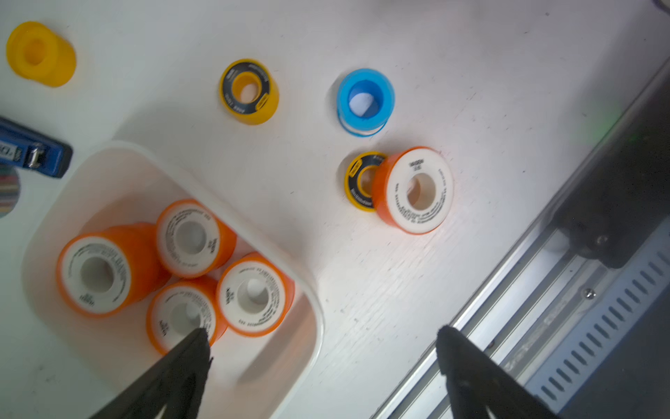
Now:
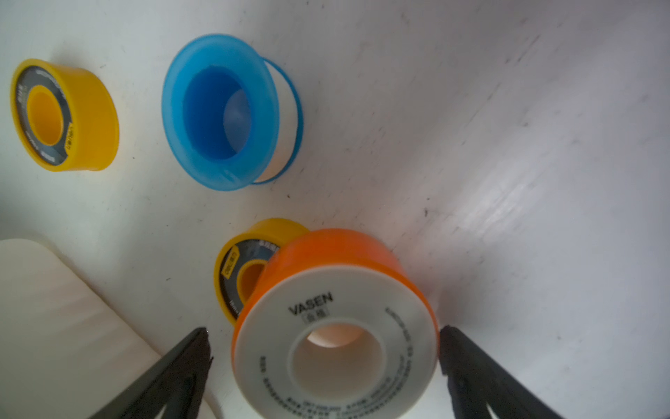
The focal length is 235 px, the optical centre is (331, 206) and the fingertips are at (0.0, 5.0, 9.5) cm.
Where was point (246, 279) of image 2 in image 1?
[364, 175]
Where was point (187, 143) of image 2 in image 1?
[347, 109]
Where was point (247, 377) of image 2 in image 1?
[389, 194]
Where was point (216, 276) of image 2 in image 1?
[347, 174]
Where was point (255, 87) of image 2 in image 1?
[386, 92]
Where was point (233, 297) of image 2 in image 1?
[354, 187]
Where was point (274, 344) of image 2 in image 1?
[402, 178]
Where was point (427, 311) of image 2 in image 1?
[450, 174]
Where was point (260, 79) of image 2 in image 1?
[388, 90]
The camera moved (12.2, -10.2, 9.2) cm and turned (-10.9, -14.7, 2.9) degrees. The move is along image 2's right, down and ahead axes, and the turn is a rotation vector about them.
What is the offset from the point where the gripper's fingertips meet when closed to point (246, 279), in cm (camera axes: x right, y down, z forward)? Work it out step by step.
Same point in image 1: (364, 175)
Lens distortion: small
With the camera's turn undone = (364, 175) rotated by (10.9, 14.7, -2.9) degrees = (430, 120)
Shift in x = 430 - 246 = 184 px
Pixels from centre = 430 - 331 = 99 px
Depth = (focal length · move right - pixels from centre · move ahead) / shift = (235 · 12.2 - 99 · 9.2) / 184 = (2867 - 910.8) / 184 = 1956.2 / 184 = 10.6 cm
Right of the camera ≈ -3.9 cm
Down from the camera ≈ 3.1 cm
From the fingertips = (right, down, depth) - fingertips = (-3.9, 3.1, 10.6) - (0.0, 5.0, 9.5) = (-3.9, -1.9, 1.1) cm
Between the fingers? no
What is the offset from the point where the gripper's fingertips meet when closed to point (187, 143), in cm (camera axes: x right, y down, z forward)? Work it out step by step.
Same point in image 1: (347, 109)
Lens distortion: small
With the camera's turn undone = (347, 109) rotated by (10.9, 14.7, -2.9) degrees = (408, 42)
Shift in x = 408 - 187 = 221 px
Pixels from centre = 408 - 331 = 77 px
Depth = (focal length · move right - pixels from centre · move ahead) / shift = (235 · 12.2 - 77 · 9.2) / 221 = (2867 - 708.4) / 221 = 2158.6 / 221 = 9.8 cm
Right of the camera ≈ -6.0 cm
Down from the camera ≈ -2.4 cm
From the fingertips = (right, down, depth) - fingertips = (-6.0, -2.4, 9.8) - (0.0, 5.0, 9.5) = (-6.0, -7.4, 0.3) cm
Between the fingers? no
